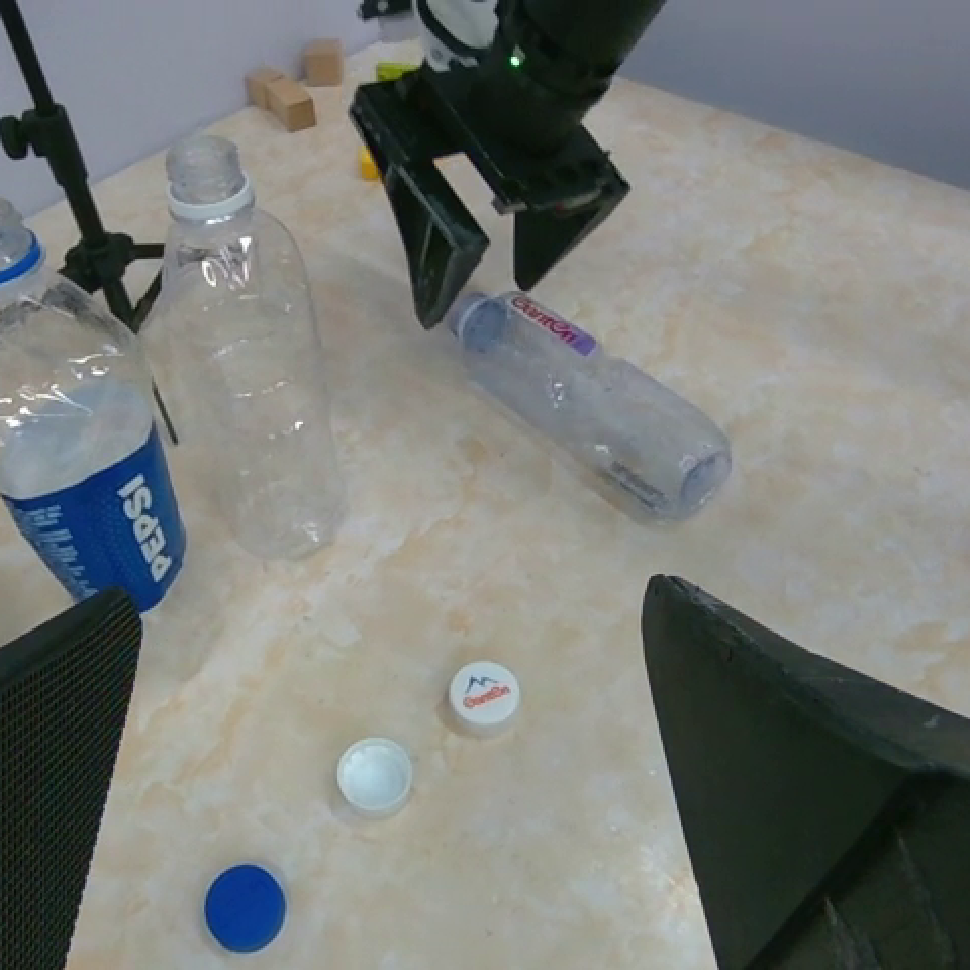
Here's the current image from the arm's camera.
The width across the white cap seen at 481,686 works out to 1.2 inches.
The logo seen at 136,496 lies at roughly 12.9 inches from the camera.
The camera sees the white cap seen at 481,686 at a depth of 15.2 inches.
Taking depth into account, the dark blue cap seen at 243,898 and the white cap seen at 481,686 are 5.1 inches apart.
